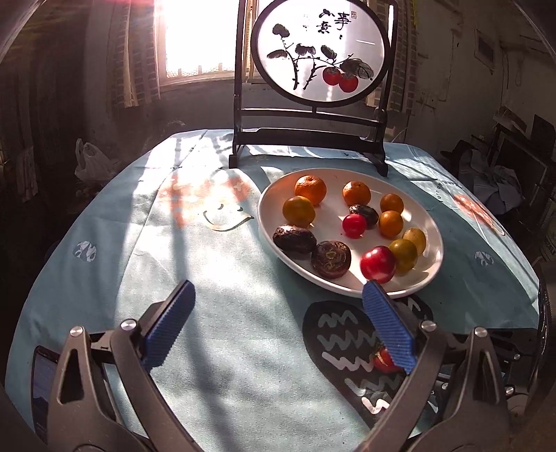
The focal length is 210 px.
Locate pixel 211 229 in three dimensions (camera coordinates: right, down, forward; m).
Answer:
(-0.087, 0.011, 0.271)

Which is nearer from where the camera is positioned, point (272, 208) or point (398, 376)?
point (398, 376)

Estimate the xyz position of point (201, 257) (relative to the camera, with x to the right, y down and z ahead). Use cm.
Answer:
(-8.8, 4.2, 23.3)

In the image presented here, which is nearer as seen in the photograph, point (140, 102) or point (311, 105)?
point (311, 105)

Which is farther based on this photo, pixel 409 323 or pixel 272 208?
pixel 272 208

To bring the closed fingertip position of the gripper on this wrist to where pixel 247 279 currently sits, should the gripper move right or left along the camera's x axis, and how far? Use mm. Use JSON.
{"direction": "left", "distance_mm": 31}

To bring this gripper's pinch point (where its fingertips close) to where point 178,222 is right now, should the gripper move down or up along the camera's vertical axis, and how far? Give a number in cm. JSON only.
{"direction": "up", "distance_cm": 3.3}

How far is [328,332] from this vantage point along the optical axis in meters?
0.175

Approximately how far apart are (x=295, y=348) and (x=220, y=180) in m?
0.297

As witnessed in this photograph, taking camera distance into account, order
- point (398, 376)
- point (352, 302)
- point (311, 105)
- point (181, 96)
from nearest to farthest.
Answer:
1. point (398, 376)
2. point (352, 302)
3. point (311, 105)
4. point (181, 96)

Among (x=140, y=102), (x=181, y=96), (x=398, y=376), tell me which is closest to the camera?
(x=398, y=376)

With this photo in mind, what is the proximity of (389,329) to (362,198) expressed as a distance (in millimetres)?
259

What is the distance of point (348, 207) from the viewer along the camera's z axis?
0.322m

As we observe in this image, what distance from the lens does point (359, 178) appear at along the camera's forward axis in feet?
1.187

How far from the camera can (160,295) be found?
0.615 ft

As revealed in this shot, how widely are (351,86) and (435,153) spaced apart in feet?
3.620

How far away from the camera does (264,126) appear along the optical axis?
1.002m

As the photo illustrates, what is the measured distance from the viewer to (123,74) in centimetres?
61.2

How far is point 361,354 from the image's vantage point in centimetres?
15.7

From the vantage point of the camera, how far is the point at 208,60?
818mm

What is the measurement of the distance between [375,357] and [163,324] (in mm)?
175

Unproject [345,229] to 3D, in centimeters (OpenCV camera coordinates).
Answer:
(8.7, 1.1, 26.6)

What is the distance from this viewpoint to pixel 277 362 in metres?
0.151

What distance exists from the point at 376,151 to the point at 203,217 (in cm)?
43.5

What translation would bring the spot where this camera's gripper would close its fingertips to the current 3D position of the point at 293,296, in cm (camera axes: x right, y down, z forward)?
(1.6, 4.1, 7.4)

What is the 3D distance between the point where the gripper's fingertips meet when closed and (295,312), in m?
0.082

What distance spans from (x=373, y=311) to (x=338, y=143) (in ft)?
1.513
